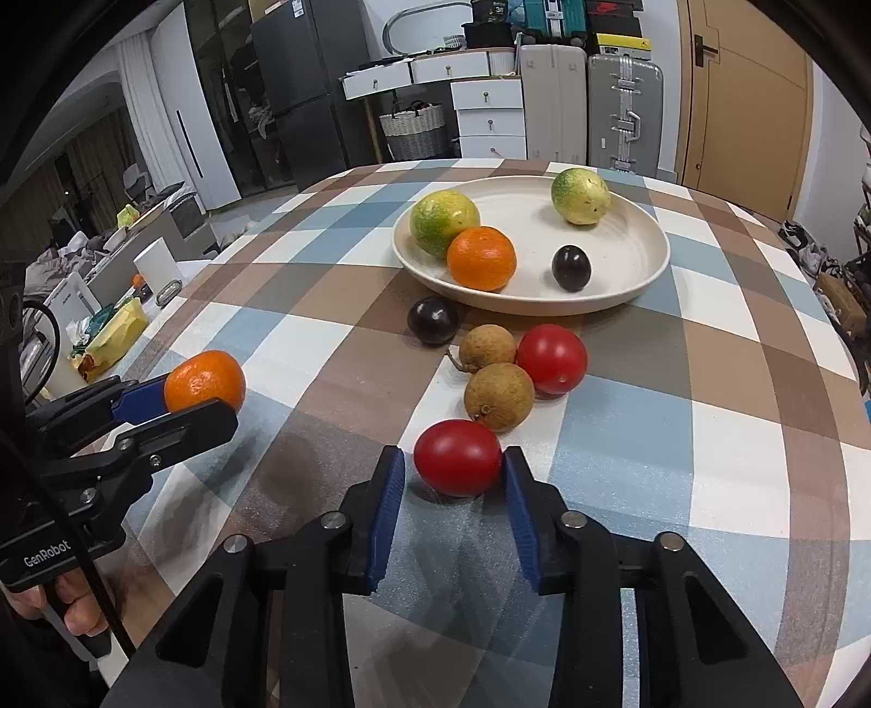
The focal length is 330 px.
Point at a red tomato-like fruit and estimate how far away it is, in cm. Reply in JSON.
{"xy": [458, 456], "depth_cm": 11.0}
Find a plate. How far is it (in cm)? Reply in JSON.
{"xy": [627, 249], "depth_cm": 21.4}
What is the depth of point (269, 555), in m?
0.067
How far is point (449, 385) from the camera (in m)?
0.163
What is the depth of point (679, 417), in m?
0.132
